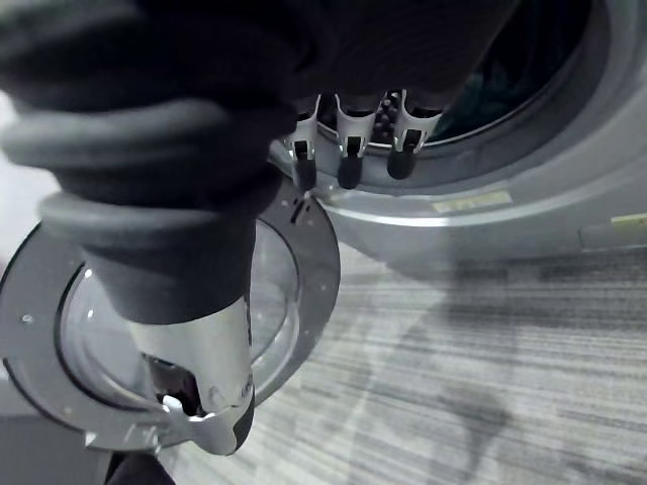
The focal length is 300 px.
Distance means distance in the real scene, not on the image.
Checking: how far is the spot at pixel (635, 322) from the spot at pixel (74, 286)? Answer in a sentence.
The direct distance between the spot at pixel (635, 322) and the spot at pixel (74, 286) works out to 29.4 inches.
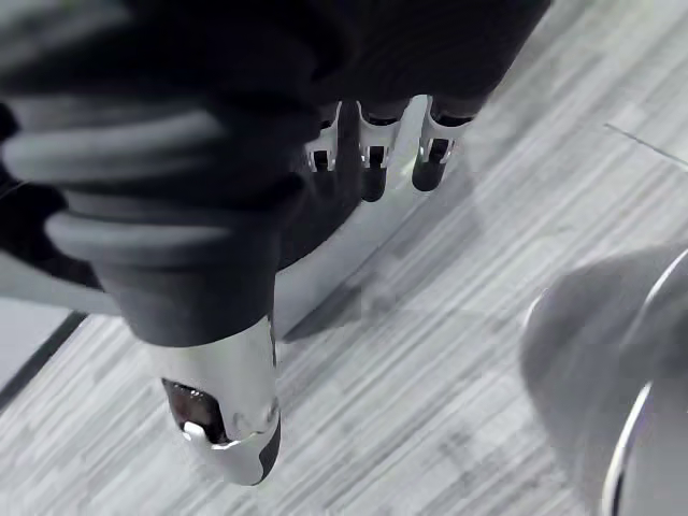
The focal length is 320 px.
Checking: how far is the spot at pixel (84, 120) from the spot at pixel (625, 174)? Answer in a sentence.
The direct distance between the spot at pixel (84, 120) and the spot at pixel (625, 174) works out to 28.7 inches.
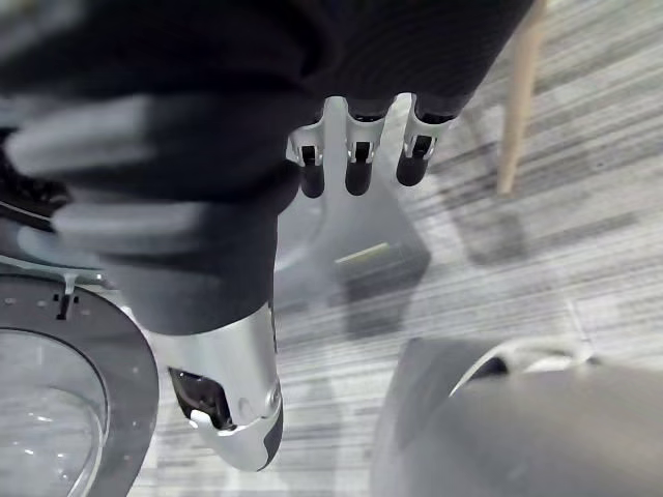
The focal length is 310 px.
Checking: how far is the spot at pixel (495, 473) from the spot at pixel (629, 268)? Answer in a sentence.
The direct distance between the spot at pixel (495, 473) and the spot at pixel (629, 268) works out to 23.3 inches.
